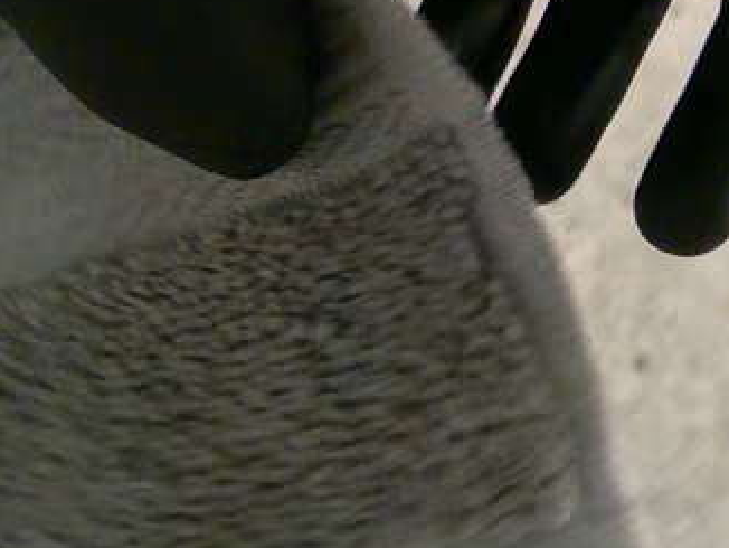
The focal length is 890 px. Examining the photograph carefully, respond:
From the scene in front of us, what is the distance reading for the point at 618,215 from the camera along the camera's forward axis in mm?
583

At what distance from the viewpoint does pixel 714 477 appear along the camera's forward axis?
0.533 m

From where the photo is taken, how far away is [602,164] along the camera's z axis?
1.951 feet

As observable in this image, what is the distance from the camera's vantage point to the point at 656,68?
0.620 meters

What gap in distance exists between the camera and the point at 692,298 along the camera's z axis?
568mm

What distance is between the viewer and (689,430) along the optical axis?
541 millimetres

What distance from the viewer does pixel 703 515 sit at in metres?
0.527

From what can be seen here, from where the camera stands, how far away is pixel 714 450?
21.21 inches
